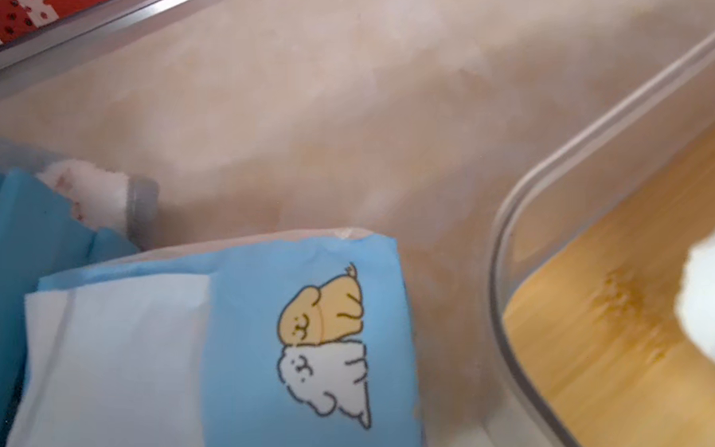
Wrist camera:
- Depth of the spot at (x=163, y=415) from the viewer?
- 129 mm
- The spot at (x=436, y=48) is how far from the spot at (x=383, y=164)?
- 59 mm
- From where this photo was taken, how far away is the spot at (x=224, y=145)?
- 234 mm
